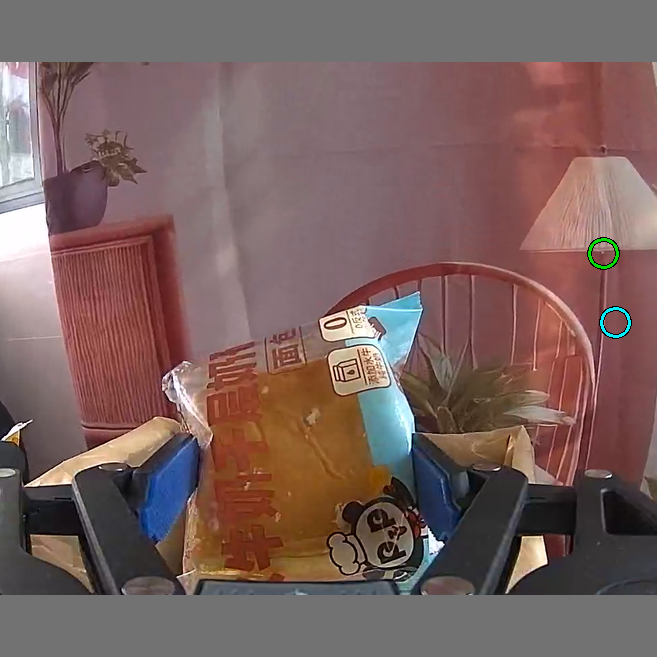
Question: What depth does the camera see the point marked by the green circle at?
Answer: Maybe 57 centimetres.

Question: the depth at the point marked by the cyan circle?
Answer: About 59 centimetres from the camera.

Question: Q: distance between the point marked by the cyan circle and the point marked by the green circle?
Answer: Somewhere around 9 centimetres.

